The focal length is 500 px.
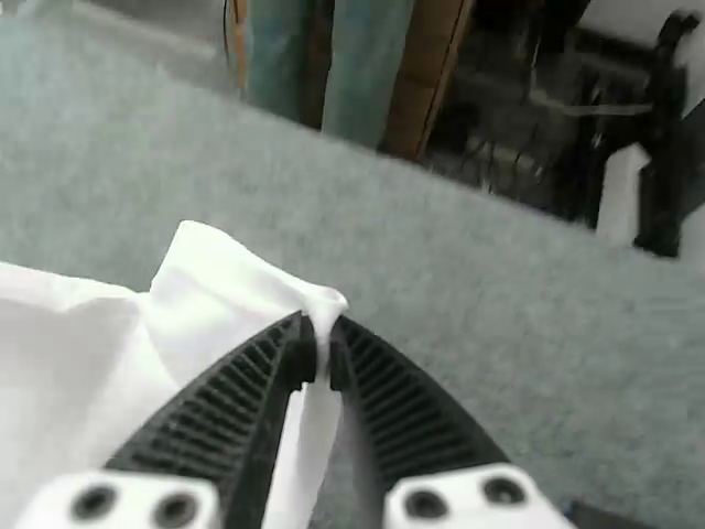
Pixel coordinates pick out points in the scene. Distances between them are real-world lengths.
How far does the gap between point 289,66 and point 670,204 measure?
2.811 ft

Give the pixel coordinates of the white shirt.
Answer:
(219, 280)

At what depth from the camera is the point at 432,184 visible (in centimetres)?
39.0

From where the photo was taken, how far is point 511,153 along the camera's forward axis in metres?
1.431

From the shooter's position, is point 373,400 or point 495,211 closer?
point 373,400

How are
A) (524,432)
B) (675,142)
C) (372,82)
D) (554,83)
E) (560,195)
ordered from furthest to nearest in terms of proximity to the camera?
(554,83)
(560,195)
(675,142)
(372,82)
(524,432)

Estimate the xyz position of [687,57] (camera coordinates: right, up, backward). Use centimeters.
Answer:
(92.1, 54.1, -134.3)

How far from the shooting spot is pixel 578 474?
300 millimetres

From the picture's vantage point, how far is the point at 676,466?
0.305 meters

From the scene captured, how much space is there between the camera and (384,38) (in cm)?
91.8

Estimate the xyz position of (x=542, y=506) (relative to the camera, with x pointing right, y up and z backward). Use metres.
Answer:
(0.028, -0.035, -0.071)

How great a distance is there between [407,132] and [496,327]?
108.5 centimetres

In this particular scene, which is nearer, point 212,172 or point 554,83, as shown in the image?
point 212,172

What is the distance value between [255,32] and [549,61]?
1057 millimetres

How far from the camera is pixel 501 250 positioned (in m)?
0.366

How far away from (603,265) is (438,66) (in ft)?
3.003

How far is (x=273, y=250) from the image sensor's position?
357 millimetres

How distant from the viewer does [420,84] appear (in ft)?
3.962
